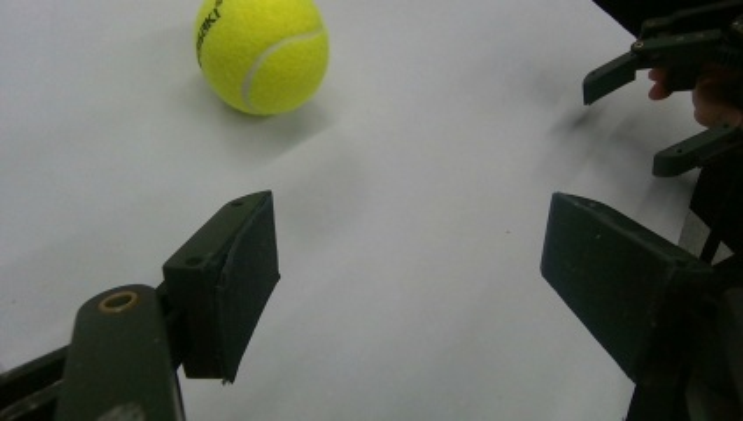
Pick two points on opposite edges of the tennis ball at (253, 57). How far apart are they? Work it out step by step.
Real span: about 6.1 cm
Opposite edges: (197, 57), (328, 57)
Span in the image = 328 - 197 = 131 px
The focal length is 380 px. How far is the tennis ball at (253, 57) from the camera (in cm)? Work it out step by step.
Distance = focal length * real span / span in the image = 380 * 6.1 / 131 = 17.7 cm
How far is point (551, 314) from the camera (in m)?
0.225
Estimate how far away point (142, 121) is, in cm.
19.1
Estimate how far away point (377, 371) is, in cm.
17.7
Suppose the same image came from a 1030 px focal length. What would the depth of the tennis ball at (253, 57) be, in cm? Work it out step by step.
Distance = focal length * real span / span in the image = 1030 * 6.1 / 131 = 48.0 cm
